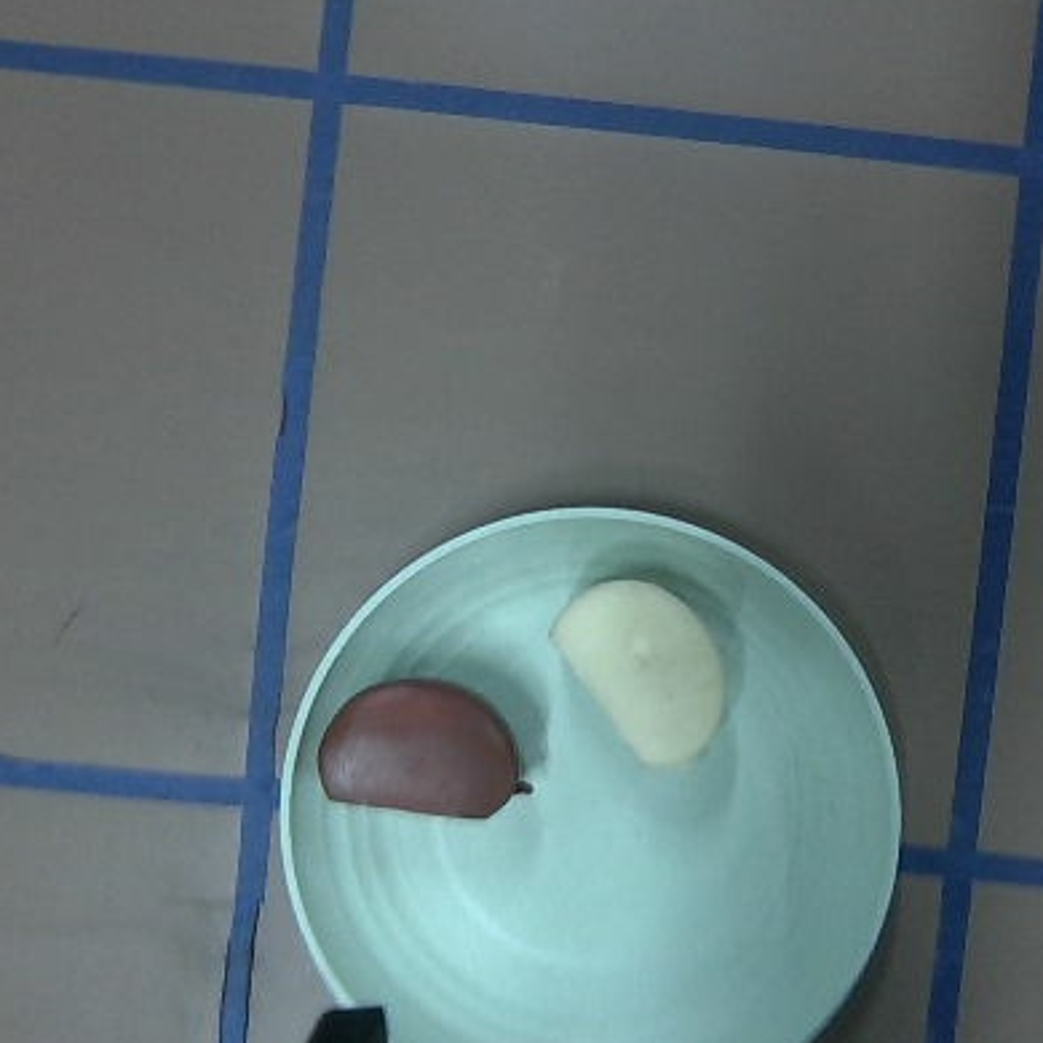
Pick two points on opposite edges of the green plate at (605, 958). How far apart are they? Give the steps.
Real size ≈ 20.3 cm
Edges: (371, 599), (808, 1035)
Size in the image = sqrt((808 - 371)^2 + (1035 - 599)^2) = 617 px
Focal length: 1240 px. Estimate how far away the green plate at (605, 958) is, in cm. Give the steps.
Distance from the camera = focal length * real size / size in the image = 1240 * 20.3 / 617 = 40.8 cm
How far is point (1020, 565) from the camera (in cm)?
42.6
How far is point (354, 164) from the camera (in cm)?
42.3
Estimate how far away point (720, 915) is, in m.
0.424
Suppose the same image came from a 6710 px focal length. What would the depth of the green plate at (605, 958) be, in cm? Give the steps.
Distance from the camera = focal length * real size / size in the image = 6710 * 20.3 / 617 = 220.8 cm
